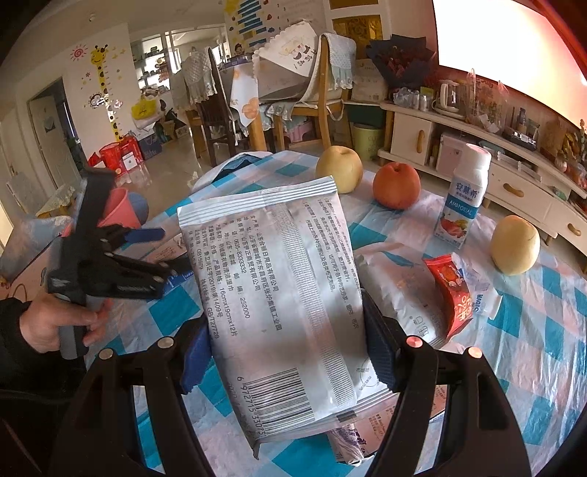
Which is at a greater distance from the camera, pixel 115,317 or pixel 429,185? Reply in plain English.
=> Between pixel 115,317 and pixel 429,185, the more distant from the lens is pixel 429,185.
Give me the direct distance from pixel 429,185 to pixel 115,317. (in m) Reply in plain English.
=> A string stretched from pixel 429,185 to pixel 115,317 would measure 1.49 m.
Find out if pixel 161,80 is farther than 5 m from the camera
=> Nope.
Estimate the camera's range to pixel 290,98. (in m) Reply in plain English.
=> Relative to the camera, pixel 290,98 sits at a depth of 1.31 m.
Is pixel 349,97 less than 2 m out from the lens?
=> Yep.
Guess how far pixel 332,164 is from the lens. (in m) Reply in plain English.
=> Measured from the camera, pixel 332,164 is 0.34 m away.
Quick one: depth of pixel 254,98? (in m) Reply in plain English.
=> Pixel 254,98 is at a depth of 1.25 m.
